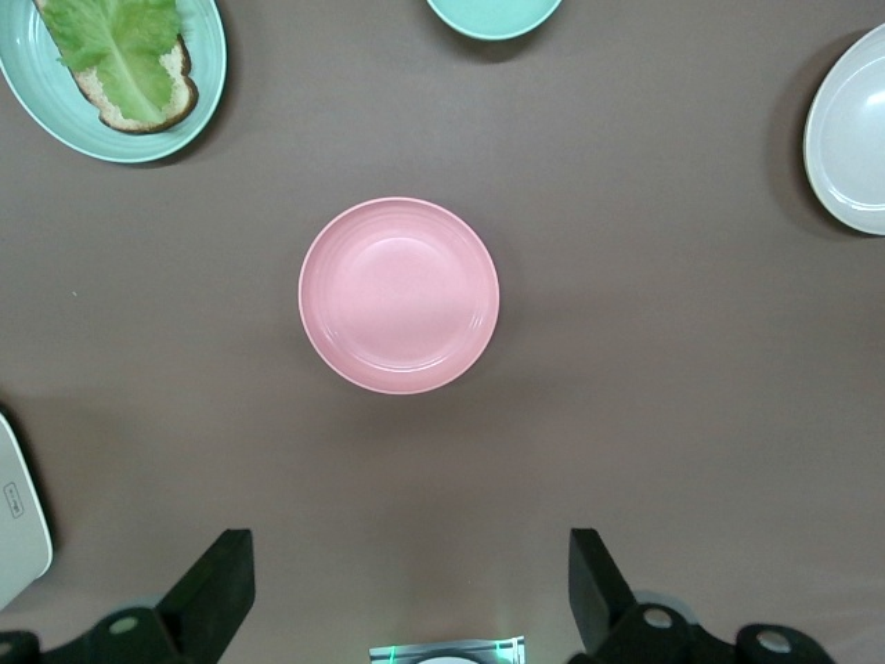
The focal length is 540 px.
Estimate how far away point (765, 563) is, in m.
0.645
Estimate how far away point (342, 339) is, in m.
0.556
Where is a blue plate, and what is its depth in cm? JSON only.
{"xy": [42, 82], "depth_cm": 48.3}
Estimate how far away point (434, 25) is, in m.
0.489
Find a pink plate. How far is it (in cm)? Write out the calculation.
Pixel: (397, 289)
Edges: (299, 296), (498, 296)
Size in pixels = 498 - 299 = 199 px
Real size ≈ 19.7 cm
Distance = focal length × real size / size in pixels = 540 × 19.7 / 199 = 53.5 cm
